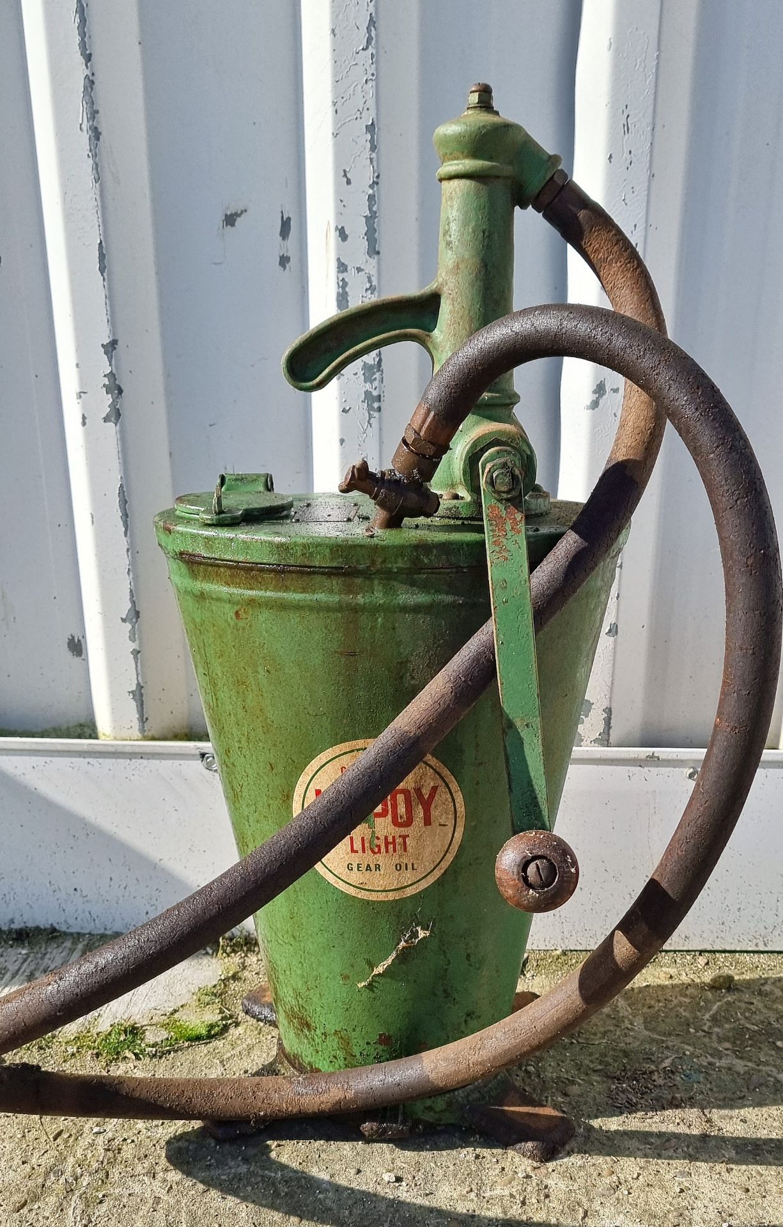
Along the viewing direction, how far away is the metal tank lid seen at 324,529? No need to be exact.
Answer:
73cm
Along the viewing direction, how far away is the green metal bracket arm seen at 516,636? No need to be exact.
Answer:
65cm
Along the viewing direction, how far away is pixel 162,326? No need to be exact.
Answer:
108cm
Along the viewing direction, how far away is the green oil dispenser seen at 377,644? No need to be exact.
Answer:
72cm
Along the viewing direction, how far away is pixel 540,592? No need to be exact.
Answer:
68cm
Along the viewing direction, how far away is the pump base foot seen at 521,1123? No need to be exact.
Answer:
84cm
